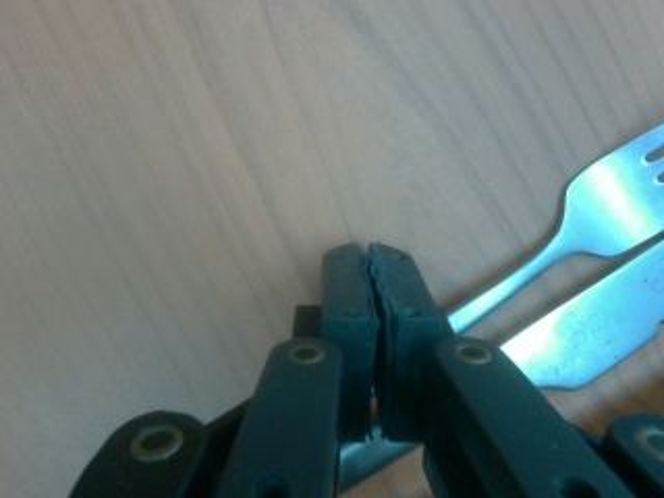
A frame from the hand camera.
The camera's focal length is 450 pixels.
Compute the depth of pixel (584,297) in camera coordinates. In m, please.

about 0.112 m

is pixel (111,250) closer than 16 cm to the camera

yes

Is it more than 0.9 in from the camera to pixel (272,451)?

yes

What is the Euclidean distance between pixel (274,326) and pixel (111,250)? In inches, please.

about 1.7 in

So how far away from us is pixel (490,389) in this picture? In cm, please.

about 6.1 cm

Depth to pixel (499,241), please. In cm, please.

about 11.4 cm

